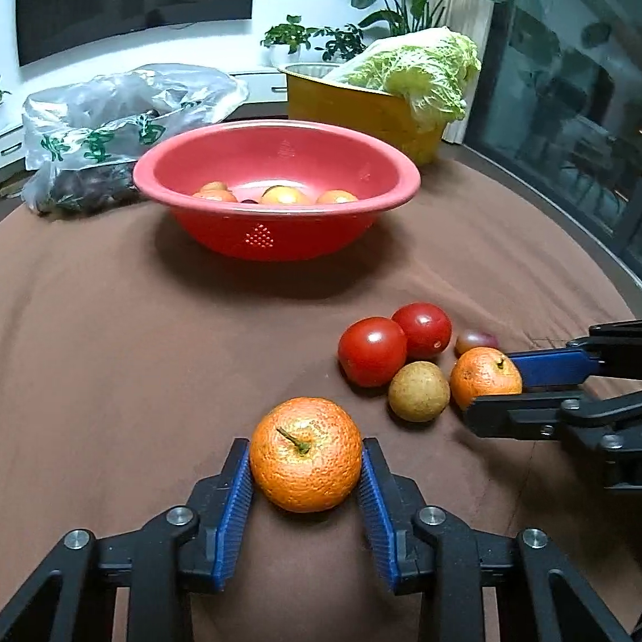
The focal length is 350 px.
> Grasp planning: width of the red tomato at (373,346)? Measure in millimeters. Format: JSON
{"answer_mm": 32}
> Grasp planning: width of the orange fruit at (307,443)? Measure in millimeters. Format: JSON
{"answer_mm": 35}
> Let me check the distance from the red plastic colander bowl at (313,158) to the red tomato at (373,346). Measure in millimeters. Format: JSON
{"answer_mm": 221}
